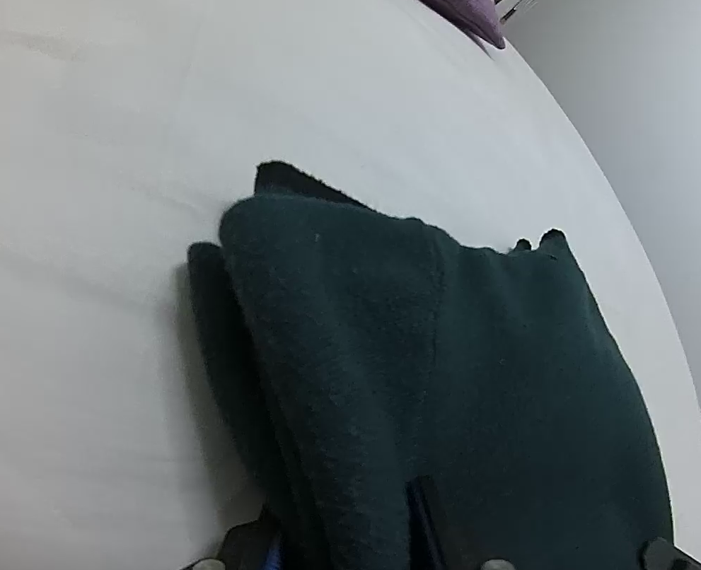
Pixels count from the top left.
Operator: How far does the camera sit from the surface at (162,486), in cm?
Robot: ~10.2 centimetres
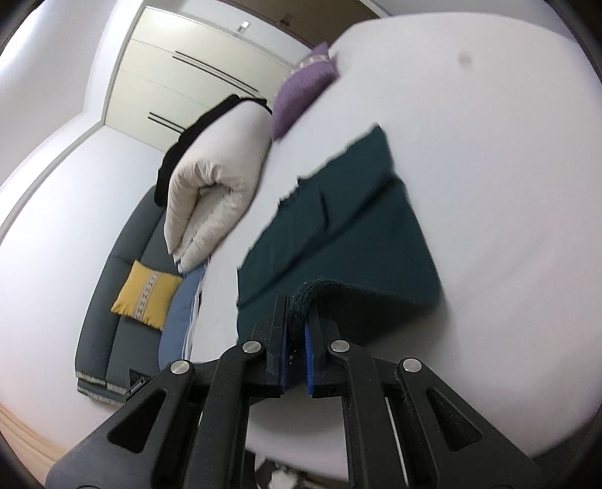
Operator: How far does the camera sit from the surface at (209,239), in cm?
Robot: ~125.9 centimetres
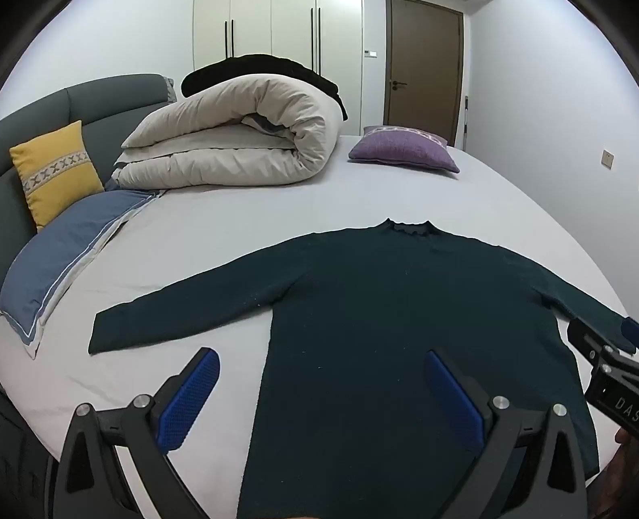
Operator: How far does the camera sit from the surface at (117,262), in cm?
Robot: ~47.6 centimetres
